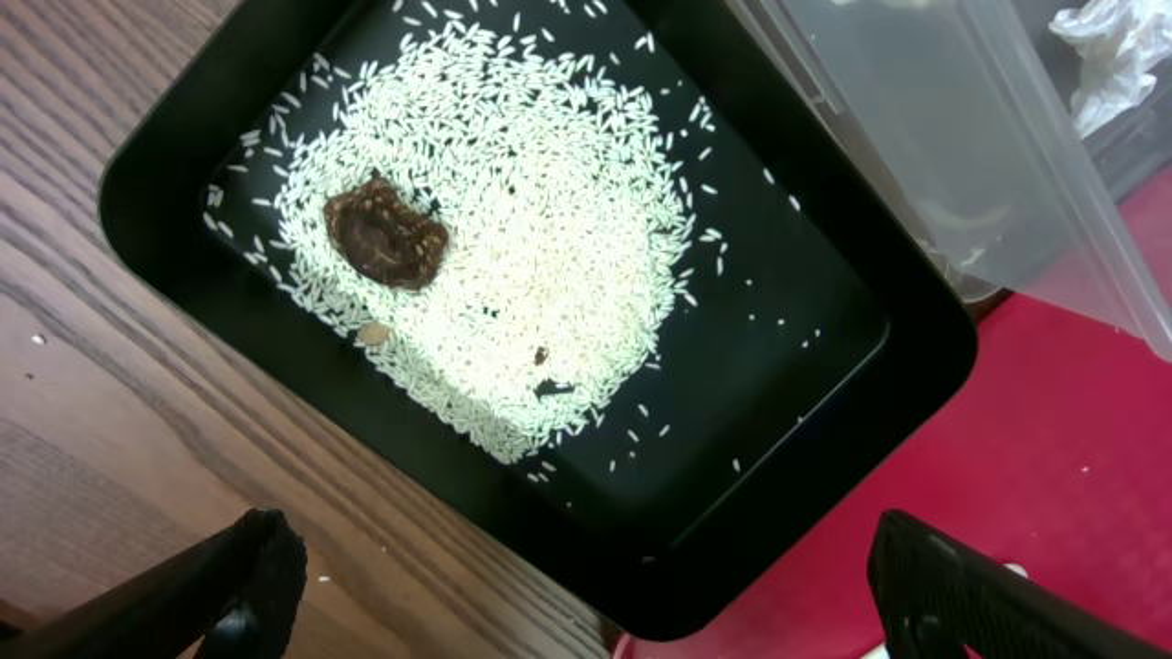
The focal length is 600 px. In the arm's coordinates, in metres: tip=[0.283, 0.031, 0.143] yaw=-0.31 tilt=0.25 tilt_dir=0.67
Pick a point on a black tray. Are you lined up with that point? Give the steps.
Black tray: at (678, 528)
Going straight down, the gripper lands at: (534, 322)
Offset right in the image ≈ 0.068 m
Offset up in the image ≈ -0.103 m
Image right, in the arm's axes = (cos(yaw), sin(yaw)) = (cos(-0.31), sin(-0.31)) = (0.952, -0.305)
Image up, in the arm's axes = (-sin(yaw), cos(yaw)) = (0.305, 0.952)
Move = offset right × image right + offset up × image up = 0.068 × (0.952, -0.305) + (-0.103) × (0.305, 0.952) = (0.033, -0.119) m
Goal = tip + move = (0.283, 0.031) + (0.033, -0.119) = (0.316, -0.088) m
Length of the move = √(0.033² + (-0.119)²) = 0.123 m
Lined up (within 0.02 m)? 0.123 ≥ 0.02, so no
